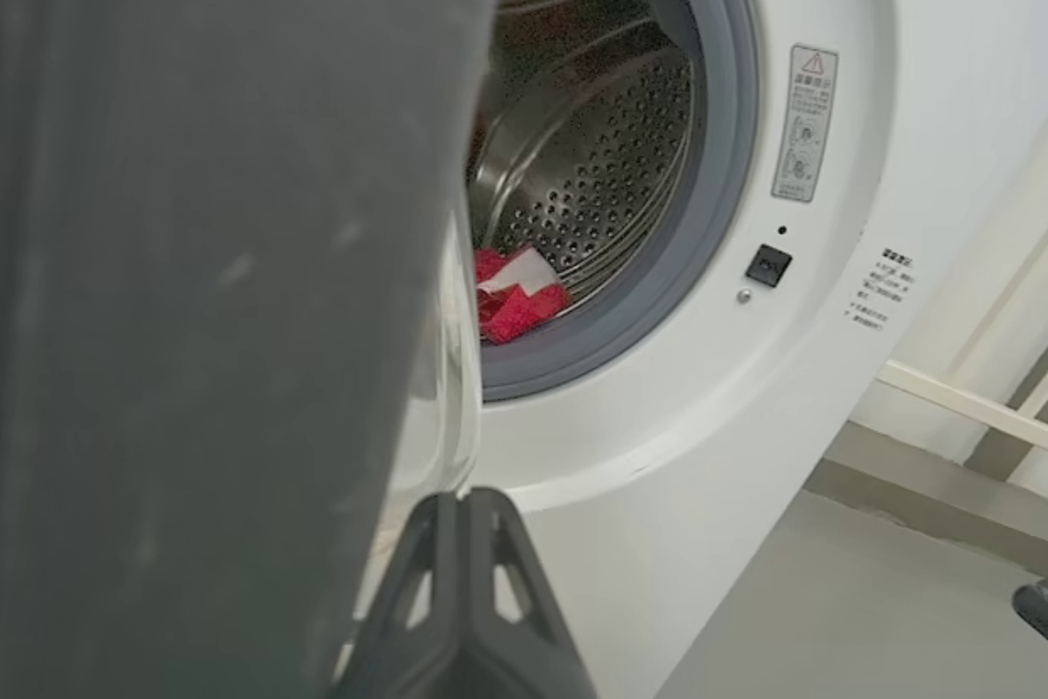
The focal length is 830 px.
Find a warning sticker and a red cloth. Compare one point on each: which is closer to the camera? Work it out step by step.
Warning sticker: at (808, 112), depth ≈ 43.3 cm
Red cloth: at (514, 313), depth ≈ 53.5 cm
Depths: 43.3 < 53.5
Answer: warning sticker
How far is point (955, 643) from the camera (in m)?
1.055
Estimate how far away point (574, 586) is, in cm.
55.5
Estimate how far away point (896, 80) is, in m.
0.413
